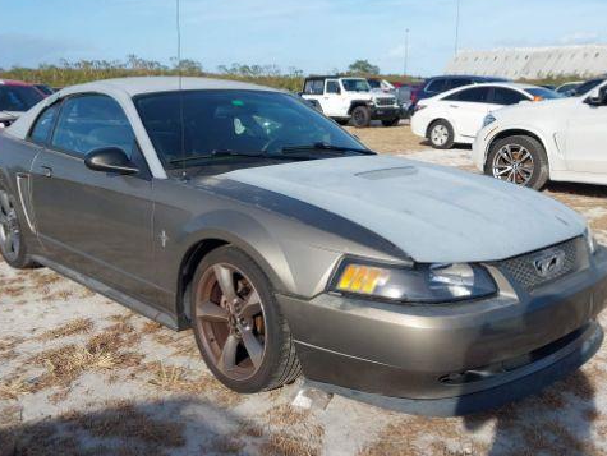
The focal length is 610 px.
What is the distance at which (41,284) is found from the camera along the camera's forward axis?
444 centimetres

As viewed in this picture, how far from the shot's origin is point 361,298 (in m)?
2.31

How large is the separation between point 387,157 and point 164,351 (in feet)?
5.75

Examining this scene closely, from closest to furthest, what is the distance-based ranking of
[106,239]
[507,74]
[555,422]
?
[555,422] → [106,239] → [507,74]

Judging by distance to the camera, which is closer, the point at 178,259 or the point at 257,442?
the point at 257,442

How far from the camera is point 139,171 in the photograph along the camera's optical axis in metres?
3.14

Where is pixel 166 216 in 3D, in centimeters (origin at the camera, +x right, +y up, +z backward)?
(-68, 6, -299)

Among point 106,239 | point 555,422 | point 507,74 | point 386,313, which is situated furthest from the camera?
point 507,74

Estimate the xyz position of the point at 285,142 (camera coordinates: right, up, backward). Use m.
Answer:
(-0.11, 0.50, -3.57)

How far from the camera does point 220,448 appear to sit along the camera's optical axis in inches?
95.1

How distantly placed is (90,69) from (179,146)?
1219 inches

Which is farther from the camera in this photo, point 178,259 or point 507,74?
point 507,74

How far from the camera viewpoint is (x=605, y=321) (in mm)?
3753

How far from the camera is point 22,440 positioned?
2467 millimetres

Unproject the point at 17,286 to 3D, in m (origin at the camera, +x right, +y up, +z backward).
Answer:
(-2.10, -0.43, -4.39)

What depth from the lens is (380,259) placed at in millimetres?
2319

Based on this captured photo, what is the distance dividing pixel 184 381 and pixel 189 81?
75.9 inches

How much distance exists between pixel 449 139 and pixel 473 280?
11.3 meters

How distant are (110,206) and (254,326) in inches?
46.4

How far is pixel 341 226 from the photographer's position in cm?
246

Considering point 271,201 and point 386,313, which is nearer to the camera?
point 386,313

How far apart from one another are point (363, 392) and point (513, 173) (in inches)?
241

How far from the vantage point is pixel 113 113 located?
3559mm
